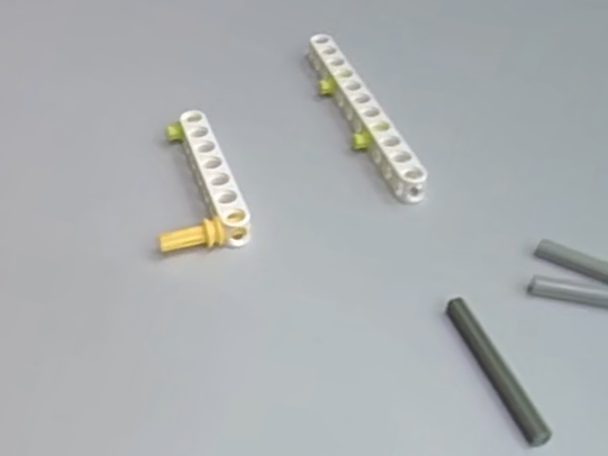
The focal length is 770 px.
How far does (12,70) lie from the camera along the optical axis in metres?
0.404

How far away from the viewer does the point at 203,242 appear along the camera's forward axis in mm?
247

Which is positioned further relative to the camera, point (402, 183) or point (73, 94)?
point (73, 94)

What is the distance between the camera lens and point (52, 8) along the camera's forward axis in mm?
404

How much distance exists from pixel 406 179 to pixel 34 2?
0.247 metres

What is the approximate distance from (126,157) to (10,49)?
82 millimetres

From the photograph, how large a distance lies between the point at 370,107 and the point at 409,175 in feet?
0.137

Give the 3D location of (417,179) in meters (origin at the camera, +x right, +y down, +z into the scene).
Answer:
(0.039, -0.017, 0.265)

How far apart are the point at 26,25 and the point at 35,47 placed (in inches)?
0.50

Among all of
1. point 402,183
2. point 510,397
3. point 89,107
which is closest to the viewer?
point 510,397

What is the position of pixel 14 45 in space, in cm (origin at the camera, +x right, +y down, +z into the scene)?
(-15.2, -9.6, 40.2)

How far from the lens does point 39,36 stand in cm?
40.3

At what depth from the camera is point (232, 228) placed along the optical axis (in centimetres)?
24.5

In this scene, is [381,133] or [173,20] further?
[173,20]

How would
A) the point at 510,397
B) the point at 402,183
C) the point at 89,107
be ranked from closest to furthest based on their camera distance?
the point at 510,397, the point at 402,183, the point at 89,107

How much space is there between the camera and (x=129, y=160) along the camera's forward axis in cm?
40.6

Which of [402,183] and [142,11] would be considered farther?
[142,11]

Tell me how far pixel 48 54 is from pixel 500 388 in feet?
0.998

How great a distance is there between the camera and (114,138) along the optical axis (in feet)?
1.324

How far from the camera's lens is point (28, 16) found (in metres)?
0.403

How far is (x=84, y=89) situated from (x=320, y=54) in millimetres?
146

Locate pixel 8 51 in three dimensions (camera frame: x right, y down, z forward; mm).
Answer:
(-156, -93, 403)

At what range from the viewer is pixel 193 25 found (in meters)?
0.414
